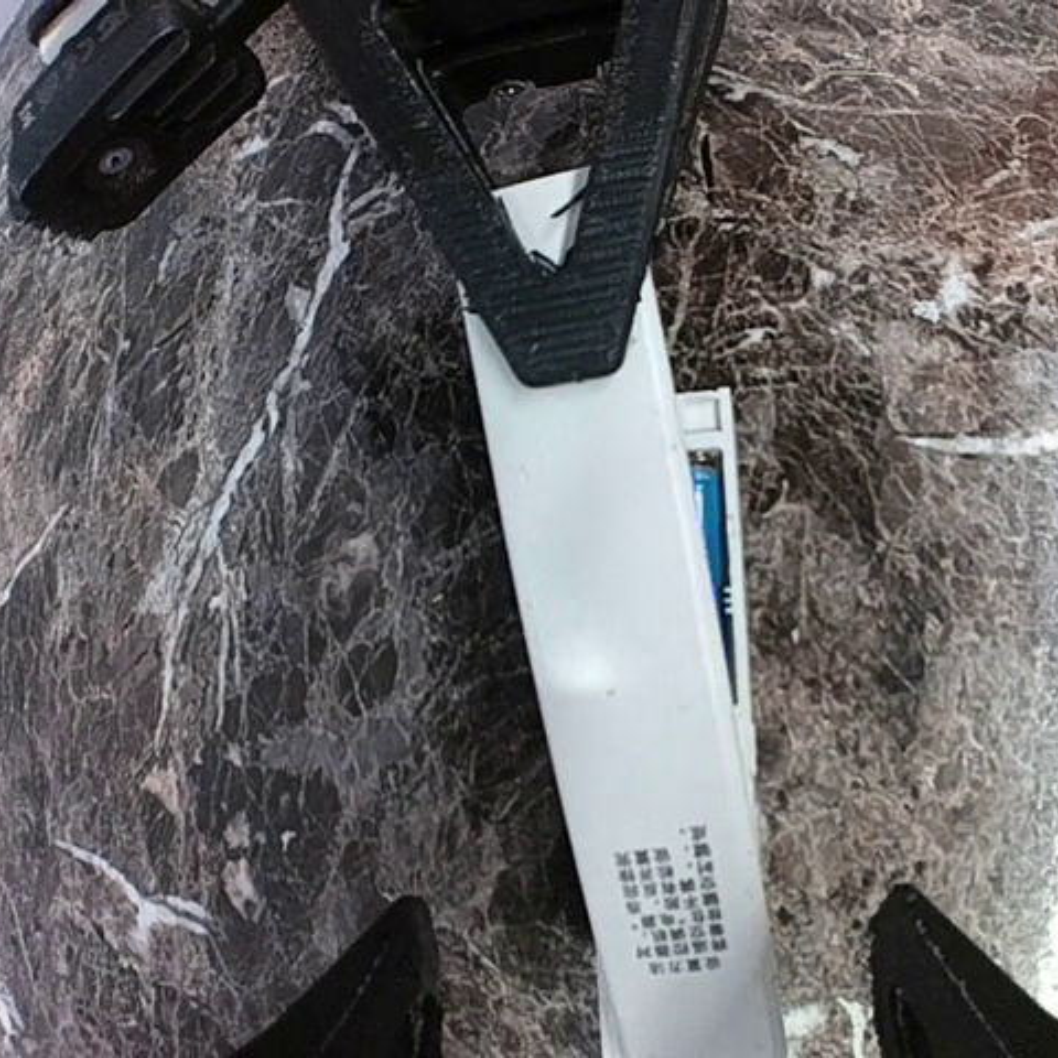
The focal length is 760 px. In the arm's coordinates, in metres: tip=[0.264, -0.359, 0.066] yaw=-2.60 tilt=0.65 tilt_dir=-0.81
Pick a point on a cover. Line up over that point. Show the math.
Cover: pixel (616, 728)
Going straight down, the gripper lands at: (671, 908)
Error right in the image ~ -0.007 m
Error up in the image ~ 0.029 m
Image right, in the arm's axes = (cos(yaw), sin(yaw)) = (cos(-2.60), sin(-2.60)) = (-0.857, -0.516)
Image up, in the arm's axes = (-sin(yaw), cos(yaw)) = (0.516, -0.857)
Move = error right * image right + error up * image up = -0.007 * (-0.857, -0.516) + 0.029 * (0.516, -0.857) = (0.021, -0.021) m
Goal = tip + move = (0.264, -0.359) + (0.021, -0.021) = (0.285, -0.380) m
Distance to move = sqrt(0.021**2 + (-0.021)**2) = 0.030 m
Lined up before the move (within 0.02 m)? 0.030 >= 0.02, so no
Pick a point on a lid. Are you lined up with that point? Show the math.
Lid: pixel (616, 662)
Going straight down, the gripper lands at: (671, 908)
Error right in the image ~ -0.006 m
Error up in the image ~ 0.039 m
Image right, in the arm's axes = (cos(yaw), sin(yaw)) = (cos(-2.60), sin(-2.60)) = (-0.857, -0.516)
Image up, in the arm's axes = (-sin(yaw), cos(yaw)) = (0.516, -0.857)
Move = error right * image right + error up * image up = -0.006 * (-0.857, -0.516) + 0.039 * (0.516, -0.857) = (0.025, -0.030) m
Goal = tip + move = (0.264, -0.359) + (0.025, -0.030) = (0.289, -0.389) m
Distance to move = sqrt(0.025**2 + (-0.030)**2) = 0.039 m
Lined up (within 0.02 m)? 0.039 >= 0.02, so no
